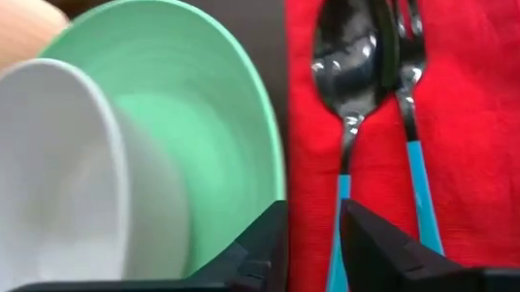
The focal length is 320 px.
To move the fork @ (413,60) toward the middle of the image, do I slide it right or left?
Answer: left
If a curtain were drawn across the photo starting from the left edge, would the fork @ (413,60) be hidden before the centre is?
Answer: no
